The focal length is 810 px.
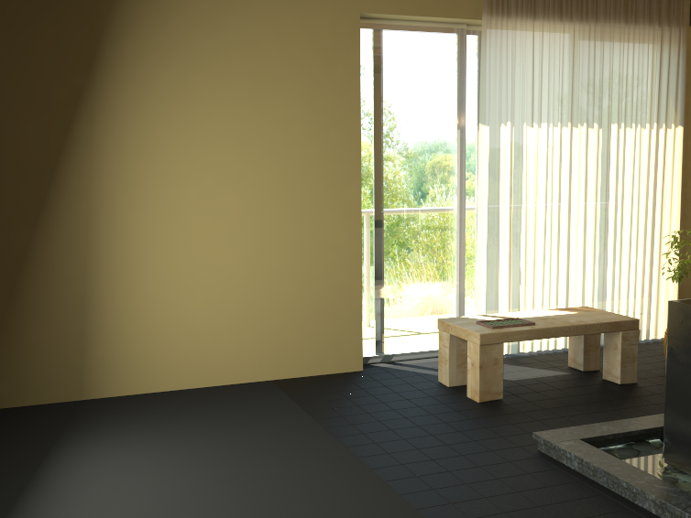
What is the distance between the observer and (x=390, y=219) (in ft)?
18.2

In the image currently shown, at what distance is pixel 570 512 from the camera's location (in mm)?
3149

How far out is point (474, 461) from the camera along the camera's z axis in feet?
12.2

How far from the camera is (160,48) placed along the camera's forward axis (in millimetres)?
4714

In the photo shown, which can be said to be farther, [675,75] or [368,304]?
[675,75]

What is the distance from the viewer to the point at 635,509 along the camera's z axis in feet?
10.4

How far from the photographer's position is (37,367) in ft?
15.3

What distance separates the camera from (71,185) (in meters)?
4.62

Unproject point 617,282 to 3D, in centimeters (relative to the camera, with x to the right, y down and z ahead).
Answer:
(201, 17, 603)

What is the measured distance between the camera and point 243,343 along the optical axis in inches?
200

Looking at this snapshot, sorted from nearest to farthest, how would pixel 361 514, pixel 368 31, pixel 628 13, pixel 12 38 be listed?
pixel 361 514 → pixel 12 38 → pixel 368 31 → pixel 628 13

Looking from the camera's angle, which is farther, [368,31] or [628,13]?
[628,13]

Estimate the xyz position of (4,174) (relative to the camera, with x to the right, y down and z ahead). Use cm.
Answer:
(-189, -47, 448)

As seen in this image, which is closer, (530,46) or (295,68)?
(295,68)

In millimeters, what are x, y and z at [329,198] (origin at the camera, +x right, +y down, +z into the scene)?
(-102, -389, 5179)

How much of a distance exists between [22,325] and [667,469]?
3445mm

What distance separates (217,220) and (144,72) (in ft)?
3.14

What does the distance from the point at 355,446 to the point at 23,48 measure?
2.80 meters

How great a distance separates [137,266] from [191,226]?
398 mm

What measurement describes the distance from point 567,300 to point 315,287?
1912 millimetres

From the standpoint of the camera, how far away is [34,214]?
456 cm

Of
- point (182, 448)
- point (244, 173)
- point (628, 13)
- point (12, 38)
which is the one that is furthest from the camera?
point (628, 13)

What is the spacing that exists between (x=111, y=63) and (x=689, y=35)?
420 cm
